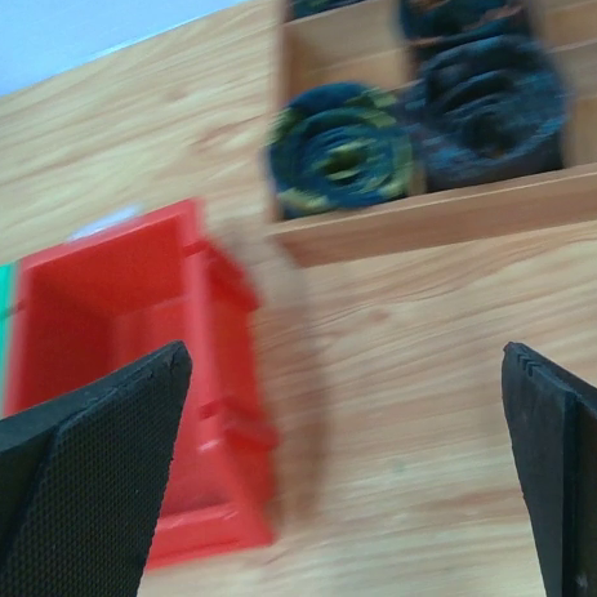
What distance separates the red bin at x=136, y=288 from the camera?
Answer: 13.9 inches
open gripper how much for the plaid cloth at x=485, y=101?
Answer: 3.3 inches
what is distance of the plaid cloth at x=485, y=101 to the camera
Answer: 11.9 inches
